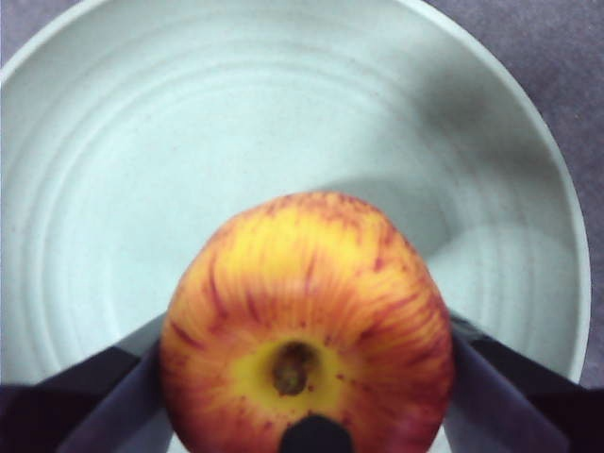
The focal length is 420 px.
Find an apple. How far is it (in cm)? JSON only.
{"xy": [308, 321], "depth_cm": 8.2}
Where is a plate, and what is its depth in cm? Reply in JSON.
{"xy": [235, 123], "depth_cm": 14.9}
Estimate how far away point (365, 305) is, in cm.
8.2
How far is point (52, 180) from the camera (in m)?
0.152
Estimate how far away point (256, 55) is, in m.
0.147
